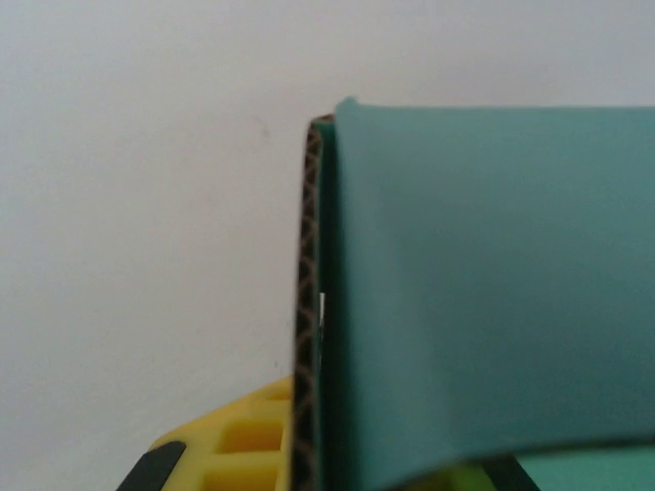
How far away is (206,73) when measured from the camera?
217 mm

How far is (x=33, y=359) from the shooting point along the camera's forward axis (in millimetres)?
177

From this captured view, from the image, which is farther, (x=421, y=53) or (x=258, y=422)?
(x=421, y=53)

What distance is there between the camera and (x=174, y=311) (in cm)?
18.3

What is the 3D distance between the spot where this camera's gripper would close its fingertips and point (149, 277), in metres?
0.127

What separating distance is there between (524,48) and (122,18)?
0.750 feet

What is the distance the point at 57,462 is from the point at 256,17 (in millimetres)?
240

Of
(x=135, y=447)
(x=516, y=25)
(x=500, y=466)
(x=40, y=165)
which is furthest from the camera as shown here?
(x=516, y=25)

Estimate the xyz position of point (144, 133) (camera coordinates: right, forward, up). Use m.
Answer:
(-0.093, 0.207, 0.058)

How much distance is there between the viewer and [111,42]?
221 millimetres

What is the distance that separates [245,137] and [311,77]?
50 mm

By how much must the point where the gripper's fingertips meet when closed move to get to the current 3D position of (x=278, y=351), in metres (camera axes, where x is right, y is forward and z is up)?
(-0.022, 0.087, -0.013)

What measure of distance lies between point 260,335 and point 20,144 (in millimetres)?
159

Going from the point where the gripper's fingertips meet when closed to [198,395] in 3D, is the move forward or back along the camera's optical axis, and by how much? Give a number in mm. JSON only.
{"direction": "forward", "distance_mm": 81}

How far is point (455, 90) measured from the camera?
0.216 m

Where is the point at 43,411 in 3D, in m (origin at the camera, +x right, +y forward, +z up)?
(-0.121, 0.171, -0.072)

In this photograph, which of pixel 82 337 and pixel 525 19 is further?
pixel 525 19

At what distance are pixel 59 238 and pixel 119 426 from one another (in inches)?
3.62

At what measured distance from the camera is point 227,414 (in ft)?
0.238

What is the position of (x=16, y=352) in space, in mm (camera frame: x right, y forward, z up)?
(-137, 177, -48)

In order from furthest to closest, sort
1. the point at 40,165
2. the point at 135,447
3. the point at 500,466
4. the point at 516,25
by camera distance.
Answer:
1. the point at 516,25
2. the point at 40,165
3. the point at 135,447
4. the point at 500,466

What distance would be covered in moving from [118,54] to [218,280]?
0.141 metres

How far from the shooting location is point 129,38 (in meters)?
0.222

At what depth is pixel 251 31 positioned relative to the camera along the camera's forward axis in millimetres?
225

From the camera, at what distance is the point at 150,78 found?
216mm

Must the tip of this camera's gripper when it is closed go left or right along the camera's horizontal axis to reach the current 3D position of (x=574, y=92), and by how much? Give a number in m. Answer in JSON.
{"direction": "right", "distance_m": 0.135}
